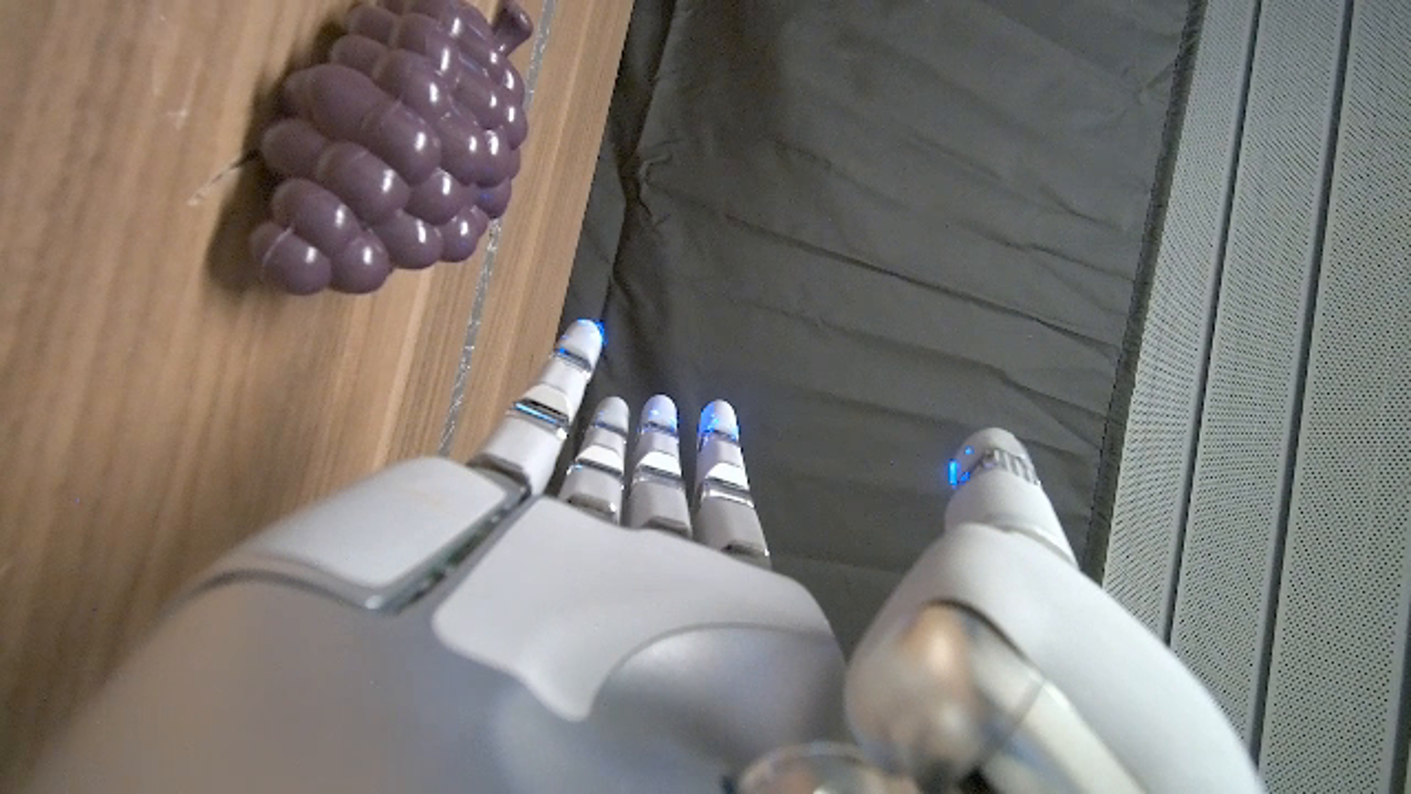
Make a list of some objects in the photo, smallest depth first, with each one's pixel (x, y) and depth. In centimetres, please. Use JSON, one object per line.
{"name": "purple plastic grape bunch", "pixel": [400, 148], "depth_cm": 14.6}
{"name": "dark gray cloth", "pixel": [885, 234], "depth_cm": 67.6}

